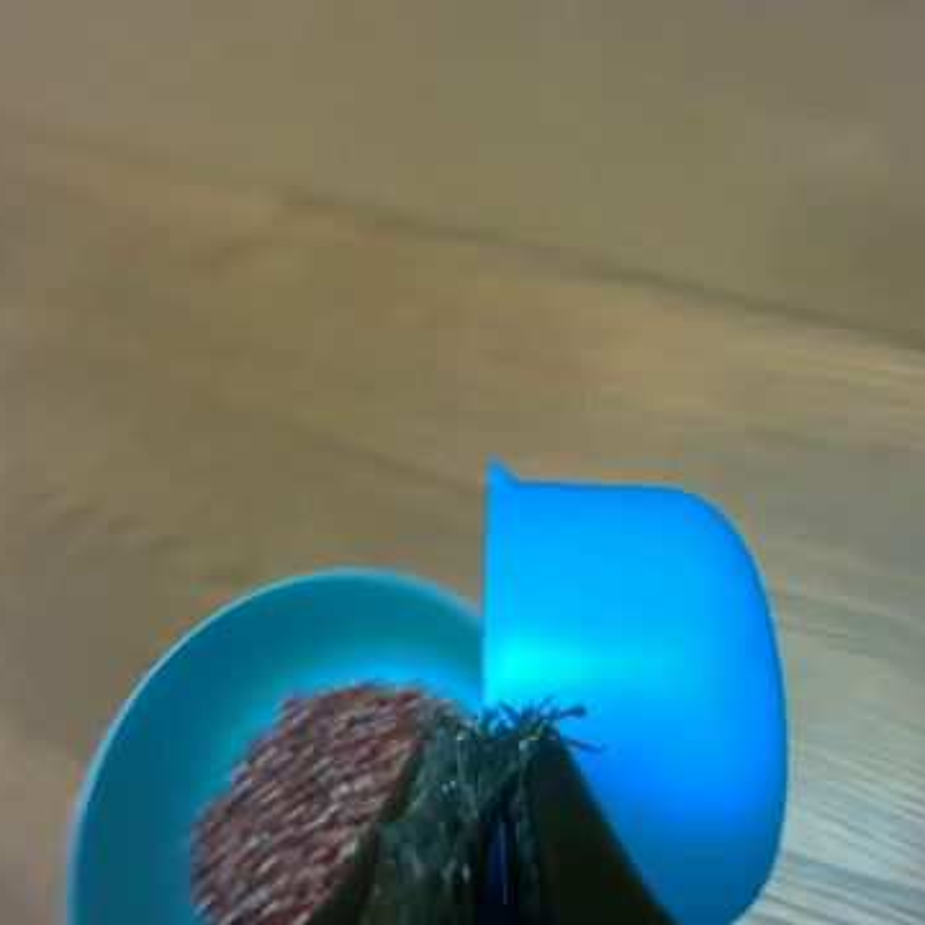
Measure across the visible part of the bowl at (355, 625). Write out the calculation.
Actual span ~ 15.2 cm
Edge pixels: (66, 875), (438, 588)
Apparent span = sqrt((438 - 66)**2 + (875 - 588)**2) = 470 px
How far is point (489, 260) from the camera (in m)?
0.523
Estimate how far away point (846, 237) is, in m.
0.408
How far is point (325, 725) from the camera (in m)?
0.332
